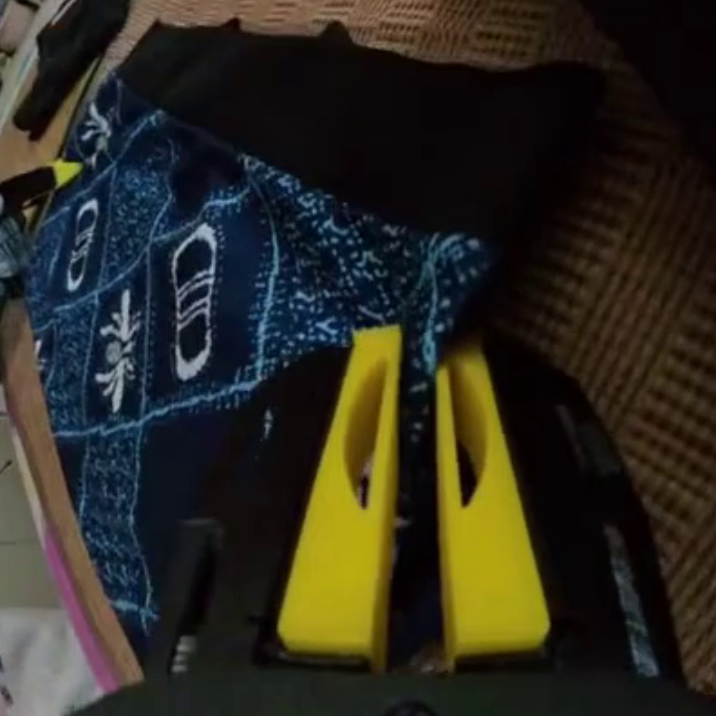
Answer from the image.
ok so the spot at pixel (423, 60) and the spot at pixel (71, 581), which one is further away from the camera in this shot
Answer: The spot at pixel (71, 581).
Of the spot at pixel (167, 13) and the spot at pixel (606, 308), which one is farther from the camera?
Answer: The spot at pixel (167, 13).
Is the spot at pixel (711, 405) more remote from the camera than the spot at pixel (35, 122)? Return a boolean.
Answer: False
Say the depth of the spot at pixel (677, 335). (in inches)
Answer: ~5.1 in.
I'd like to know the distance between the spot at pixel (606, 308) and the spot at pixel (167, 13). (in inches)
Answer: ~21.7 in.
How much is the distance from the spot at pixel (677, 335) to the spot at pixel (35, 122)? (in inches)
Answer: ~35.5 in.
